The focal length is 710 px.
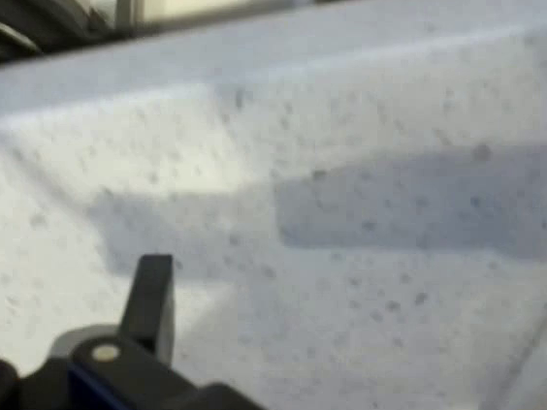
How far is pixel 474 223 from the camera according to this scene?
0.196 m

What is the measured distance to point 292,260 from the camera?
203 millimetres

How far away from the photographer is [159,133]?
0.588ft

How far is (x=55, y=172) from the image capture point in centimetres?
18.6

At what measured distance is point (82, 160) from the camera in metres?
0.184

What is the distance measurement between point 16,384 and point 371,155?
0.108 m

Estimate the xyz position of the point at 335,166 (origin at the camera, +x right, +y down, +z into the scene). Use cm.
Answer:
(1.6, -1.0, 18.5)

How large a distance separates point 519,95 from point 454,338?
0.082m

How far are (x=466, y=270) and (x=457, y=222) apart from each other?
0.059 feet

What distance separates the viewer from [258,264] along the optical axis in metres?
0.204

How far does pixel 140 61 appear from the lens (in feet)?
0.622

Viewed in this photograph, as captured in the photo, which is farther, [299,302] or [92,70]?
[299,302]

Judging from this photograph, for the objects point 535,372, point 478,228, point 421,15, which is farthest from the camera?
point 535,372

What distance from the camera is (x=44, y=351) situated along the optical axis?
22.5 cm

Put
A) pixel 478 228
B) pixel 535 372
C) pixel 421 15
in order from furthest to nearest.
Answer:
pixel 535 372, pixel 478 228, pixel 421 15

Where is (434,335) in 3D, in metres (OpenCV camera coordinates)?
(0.049, 0.040, 0.221)

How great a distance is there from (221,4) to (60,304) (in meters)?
0.156

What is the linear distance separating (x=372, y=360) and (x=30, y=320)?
0.108m

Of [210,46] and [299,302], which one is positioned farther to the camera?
[299,302]

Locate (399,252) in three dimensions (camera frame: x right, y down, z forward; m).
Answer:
(0.035, 0.013, 0.202)

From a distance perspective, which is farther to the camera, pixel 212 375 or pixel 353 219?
pixel 212 375

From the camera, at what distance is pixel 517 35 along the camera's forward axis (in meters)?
0.166

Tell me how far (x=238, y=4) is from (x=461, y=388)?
0.180 m
